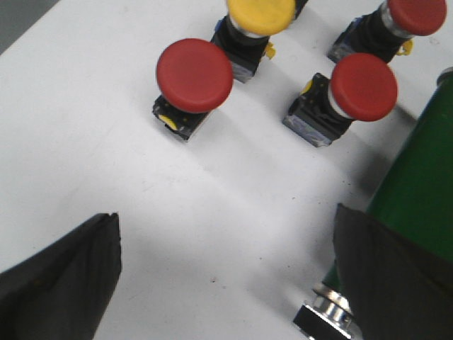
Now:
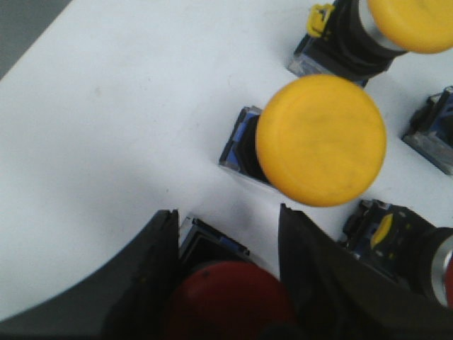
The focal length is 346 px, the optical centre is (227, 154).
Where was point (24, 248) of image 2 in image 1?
[75, 101]
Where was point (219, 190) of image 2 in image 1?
hidden
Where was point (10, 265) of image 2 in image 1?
[65, 112]
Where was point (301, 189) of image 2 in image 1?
[251, 20]
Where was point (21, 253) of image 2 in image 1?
[73, 105]
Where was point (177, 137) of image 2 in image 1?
hidden
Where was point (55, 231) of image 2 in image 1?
[96, 93]
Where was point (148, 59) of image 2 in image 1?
out of view
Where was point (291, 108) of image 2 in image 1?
out of view
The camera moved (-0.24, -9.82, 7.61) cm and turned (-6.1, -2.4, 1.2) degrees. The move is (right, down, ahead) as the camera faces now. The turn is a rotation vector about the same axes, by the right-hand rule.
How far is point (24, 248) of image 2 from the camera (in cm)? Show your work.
Match in image 1: (75, 101)
Lens distortion: small
Without the rotation = (75, 101) rotated by (6.1, 2.4, -1.2) degrees = (87, 67)
Disparity in y = 67 - 248 = -181 px
Pixels from centre = 67 - 154 = -87 px
Depth = (focal length * move down - pixels from centre * move ahead) / disparity = (346 * (-9.82) - (-87) * 7.61) / (-181) = (-3397.72 - (-662.07)) / (-181) = -2735.65 / (-181) = 15.1 cm
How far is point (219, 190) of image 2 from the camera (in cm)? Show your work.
Match in image 1: hidden, so can't triangulate
Depth ~ 16.8 cm
